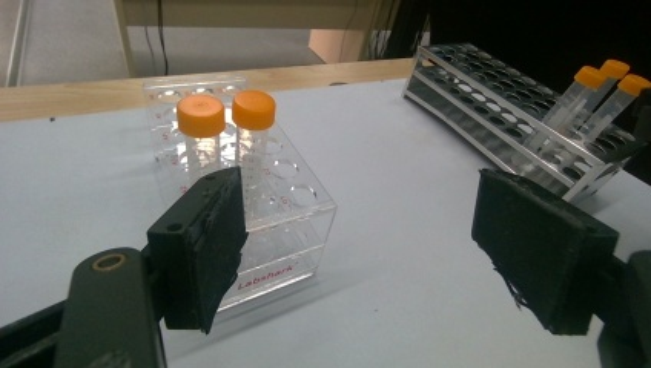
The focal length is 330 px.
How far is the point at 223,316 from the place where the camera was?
0.661 feet

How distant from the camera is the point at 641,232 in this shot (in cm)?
34.4

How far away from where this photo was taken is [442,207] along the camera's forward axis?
1.029ft

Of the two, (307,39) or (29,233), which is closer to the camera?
(29,233)

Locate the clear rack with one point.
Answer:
(297, 230)

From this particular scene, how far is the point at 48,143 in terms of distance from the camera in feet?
0.91

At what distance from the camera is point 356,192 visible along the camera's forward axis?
307 mm

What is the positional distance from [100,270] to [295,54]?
2318 millimetres

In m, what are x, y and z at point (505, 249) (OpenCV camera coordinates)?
(0.049, 0.018, 0.088)

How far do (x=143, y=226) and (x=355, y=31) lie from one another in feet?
5.86

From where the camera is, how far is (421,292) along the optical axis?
242 millimetres

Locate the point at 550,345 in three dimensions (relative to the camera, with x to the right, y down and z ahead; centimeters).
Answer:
(15.8, 11.3, 22.9)

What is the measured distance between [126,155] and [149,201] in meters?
0.06

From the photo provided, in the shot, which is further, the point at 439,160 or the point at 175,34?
the point at 175,34

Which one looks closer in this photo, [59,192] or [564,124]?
[59,192]

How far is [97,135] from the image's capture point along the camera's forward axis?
296 millimetres

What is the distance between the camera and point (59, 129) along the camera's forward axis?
293 mm

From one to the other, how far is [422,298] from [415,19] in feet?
4.75
